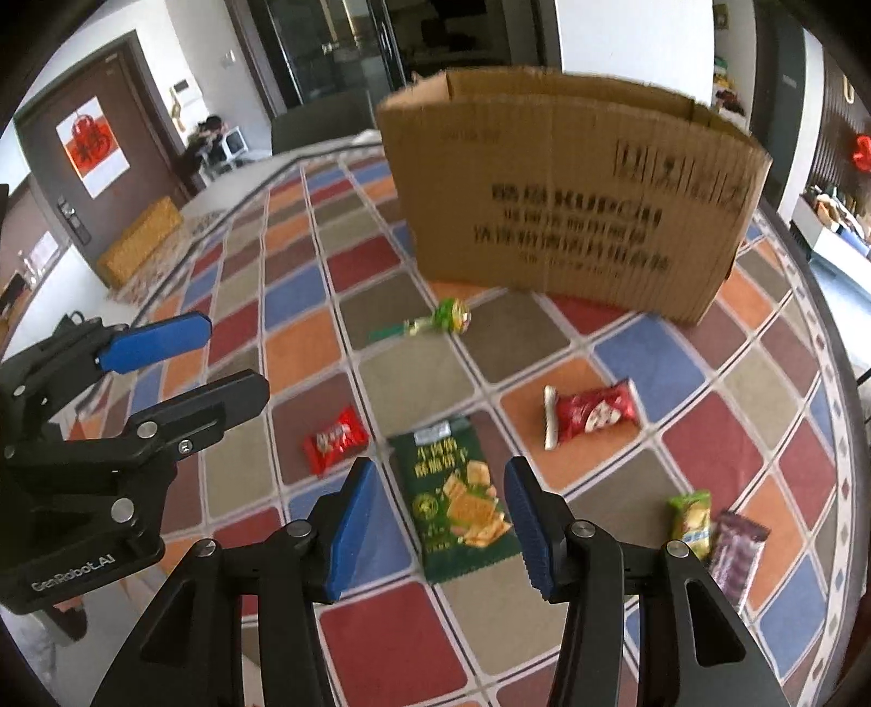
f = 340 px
[request] I'm about to grab the green cracker pack. How wide is it (inches)? Digits only.
[reply] 1.8
[request] What depth would a depth sensor at the camera report for the red candy at column 582, row 413 (inches)? Digits only.
[reply] 6.7
